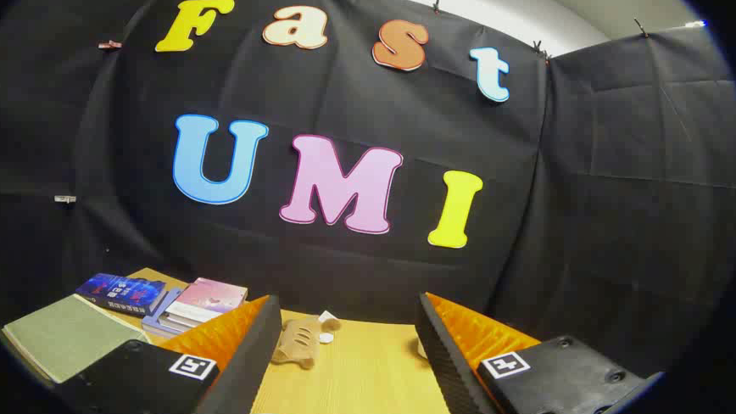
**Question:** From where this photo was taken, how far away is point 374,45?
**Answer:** Point 374,45 sits about 83.1 centimetres away.

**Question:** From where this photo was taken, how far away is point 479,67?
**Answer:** Point 479,67 sits about 89.5 centimetres away.

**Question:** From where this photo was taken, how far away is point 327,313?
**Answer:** Point 327,313 sits about 73.2 centimetres away.

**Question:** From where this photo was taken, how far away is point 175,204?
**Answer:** Point 175,204 sits about 80.6 centimetres away.

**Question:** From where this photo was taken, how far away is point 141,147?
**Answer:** Point 141,147 sits about 75.9 centimetres away.

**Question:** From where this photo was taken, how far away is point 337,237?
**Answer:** Point 337,237 sits about 88.9 centimetres away.

